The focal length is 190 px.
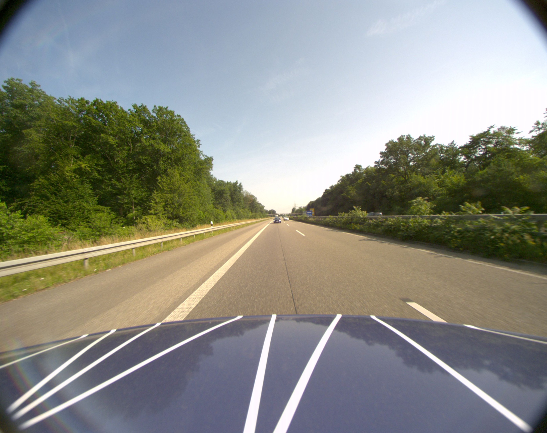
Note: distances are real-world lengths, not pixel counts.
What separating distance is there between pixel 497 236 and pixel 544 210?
99.9 feet

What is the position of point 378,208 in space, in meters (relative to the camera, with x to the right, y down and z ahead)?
(37.17, -3.72, 68.42)

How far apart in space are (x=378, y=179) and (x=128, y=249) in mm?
62943

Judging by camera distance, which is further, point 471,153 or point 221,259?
point 471,153

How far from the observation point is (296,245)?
10.9m

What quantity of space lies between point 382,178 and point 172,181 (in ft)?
207

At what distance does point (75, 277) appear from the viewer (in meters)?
5.45

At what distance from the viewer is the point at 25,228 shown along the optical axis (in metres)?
13.6

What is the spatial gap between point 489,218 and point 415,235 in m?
2.93

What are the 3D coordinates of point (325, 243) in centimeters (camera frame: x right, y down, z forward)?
(294, 144, 1100)

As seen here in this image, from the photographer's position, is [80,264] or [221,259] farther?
[221,259]

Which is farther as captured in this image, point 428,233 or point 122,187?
point 122,187

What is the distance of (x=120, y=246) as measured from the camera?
8.80 metres

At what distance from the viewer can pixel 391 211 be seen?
180 ft

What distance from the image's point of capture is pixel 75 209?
2823 centimetres

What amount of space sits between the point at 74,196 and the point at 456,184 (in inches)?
2431

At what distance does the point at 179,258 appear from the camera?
844cm

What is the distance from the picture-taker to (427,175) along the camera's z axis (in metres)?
53.4

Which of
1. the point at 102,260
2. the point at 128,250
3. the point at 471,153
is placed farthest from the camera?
the point at 471,153

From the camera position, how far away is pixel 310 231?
19561 mm

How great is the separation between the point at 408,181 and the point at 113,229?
64852 millimetres

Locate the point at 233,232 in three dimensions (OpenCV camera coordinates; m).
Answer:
(-4.61, 1.56, 21.55)

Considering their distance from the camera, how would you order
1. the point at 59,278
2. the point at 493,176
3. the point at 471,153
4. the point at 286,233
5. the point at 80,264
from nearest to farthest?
the point at 59,278 → the point at 80,264 → the point at 286,233 → the point at 493,176 → the point at 471,153
